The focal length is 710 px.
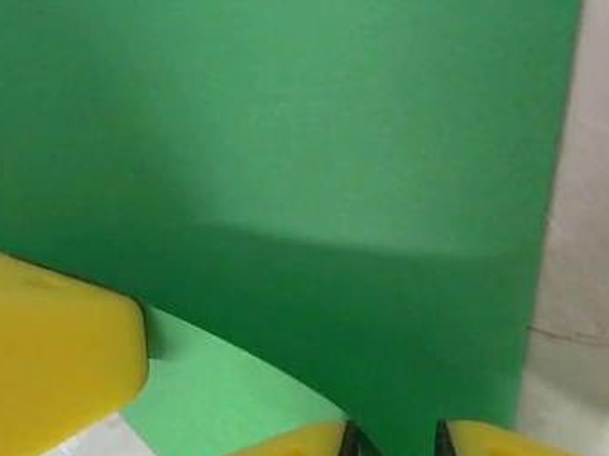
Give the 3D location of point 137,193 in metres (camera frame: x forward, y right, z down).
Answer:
(0.144, -0.033, -0.007)

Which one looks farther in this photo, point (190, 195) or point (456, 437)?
point (190, 195)

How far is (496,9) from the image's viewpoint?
91 millimetres

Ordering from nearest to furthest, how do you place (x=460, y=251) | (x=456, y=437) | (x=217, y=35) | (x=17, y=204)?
(x=456, y=437)
(x=460, y=251)
(x=217, y=35)
(x=17, y=204)

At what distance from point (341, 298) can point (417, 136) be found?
32mm

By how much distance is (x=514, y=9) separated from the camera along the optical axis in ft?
0.293

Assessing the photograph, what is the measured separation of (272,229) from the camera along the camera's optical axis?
126mm

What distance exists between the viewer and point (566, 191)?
92mm

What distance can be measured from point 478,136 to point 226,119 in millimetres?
49

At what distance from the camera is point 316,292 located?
12.4 cm

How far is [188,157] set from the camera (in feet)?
0.443

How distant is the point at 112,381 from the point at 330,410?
38 millimetres

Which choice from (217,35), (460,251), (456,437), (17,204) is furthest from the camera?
(17,204)

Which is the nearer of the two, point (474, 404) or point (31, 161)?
point (474, 404)

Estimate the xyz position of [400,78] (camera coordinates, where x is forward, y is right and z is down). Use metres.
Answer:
(0.104, 0.014, -0.022)

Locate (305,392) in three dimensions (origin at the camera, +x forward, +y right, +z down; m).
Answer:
(0.131, 0.000, 0.030)

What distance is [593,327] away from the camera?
9.4 cm

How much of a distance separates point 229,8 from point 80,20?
0.042 meters

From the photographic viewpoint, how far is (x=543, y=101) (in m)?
0.090

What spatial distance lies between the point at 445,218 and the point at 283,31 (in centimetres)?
4.1

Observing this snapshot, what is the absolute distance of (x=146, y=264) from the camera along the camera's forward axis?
14.2 centimetres

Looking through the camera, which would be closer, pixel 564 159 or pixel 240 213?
pixel 564 159

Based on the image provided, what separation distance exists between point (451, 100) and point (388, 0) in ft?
0.058
